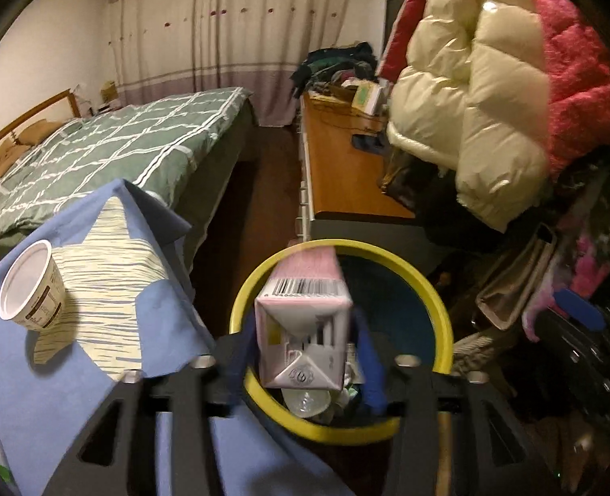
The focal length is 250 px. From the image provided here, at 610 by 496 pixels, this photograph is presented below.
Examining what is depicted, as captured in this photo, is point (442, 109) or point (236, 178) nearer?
point (442, 109)

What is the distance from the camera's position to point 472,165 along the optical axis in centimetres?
22.4

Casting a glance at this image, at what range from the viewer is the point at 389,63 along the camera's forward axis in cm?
42.0

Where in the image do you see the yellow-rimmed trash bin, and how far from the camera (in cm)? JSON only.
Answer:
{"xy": [440, 311], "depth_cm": 24.2}

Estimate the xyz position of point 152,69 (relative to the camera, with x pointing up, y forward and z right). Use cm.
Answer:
(207.2, 185.6, -172.8)

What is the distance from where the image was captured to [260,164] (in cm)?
196.6

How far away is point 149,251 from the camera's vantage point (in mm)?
212

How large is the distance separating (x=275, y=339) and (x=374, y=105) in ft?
4.89

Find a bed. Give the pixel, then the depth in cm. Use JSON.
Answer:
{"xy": [115, 150], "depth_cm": 80.8}

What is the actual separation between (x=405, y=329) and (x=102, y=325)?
33.7 cm

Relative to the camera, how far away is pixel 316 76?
1579 mm

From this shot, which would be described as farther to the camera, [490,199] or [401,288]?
[401,288]

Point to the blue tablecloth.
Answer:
(63, 391)

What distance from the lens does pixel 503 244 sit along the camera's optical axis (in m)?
0.35

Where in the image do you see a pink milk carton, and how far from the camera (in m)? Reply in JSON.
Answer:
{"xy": [303, 323], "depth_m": 0.096}

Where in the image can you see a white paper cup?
[30,291]

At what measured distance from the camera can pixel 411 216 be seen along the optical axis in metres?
0.57

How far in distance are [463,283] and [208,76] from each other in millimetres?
2889

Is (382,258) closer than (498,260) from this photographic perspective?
Yes

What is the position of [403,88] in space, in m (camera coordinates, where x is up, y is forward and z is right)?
(0.227, 0.277, 0.140)

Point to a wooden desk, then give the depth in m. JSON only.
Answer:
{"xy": [343, 170], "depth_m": 0.703}

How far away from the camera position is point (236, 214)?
1488 mm

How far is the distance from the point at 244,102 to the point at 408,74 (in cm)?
165.2
